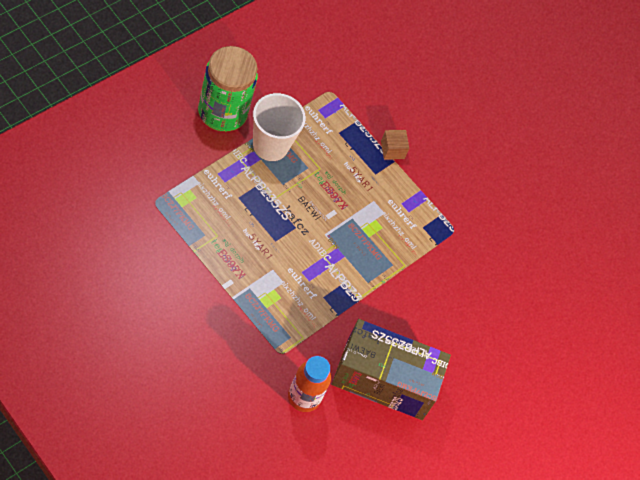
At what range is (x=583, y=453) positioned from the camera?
6.428ft

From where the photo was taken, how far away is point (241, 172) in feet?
6.740

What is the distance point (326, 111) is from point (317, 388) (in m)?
0.449

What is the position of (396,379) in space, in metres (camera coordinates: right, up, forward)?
(0.095, -0.172, 1.881)

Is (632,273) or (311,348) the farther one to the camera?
(632,273)

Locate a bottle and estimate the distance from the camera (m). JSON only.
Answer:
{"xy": [310, 384], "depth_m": 1.850}

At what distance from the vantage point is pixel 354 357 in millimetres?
1884

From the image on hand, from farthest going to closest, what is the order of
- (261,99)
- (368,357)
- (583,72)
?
(583,72) → (261,99) → (368,357)

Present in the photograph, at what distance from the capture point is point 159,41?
300.6 centimetres

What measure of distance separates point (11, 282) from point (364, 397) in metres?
0.470

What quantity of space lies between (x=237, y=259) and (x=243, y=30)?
14.28 inches

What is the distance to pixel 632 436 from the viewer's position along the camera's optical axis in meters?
1.983

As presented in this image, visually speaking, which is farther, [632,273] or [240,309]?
[632,273]

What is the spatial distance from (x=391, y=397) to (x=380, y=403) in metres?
0.031

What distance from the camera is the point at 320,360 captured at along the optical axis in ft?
6.057

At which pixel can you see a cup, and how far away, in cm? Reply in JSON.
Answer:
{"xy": [276, 125], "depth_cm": 207.7}

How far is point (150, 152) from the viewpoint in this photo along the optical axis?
6.708 feet

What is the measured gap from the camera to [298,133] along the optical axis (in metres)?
2.010

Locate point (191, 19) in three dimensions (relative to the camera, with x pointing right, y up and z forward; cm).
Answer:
(-25.7, 44.1, 304.3)
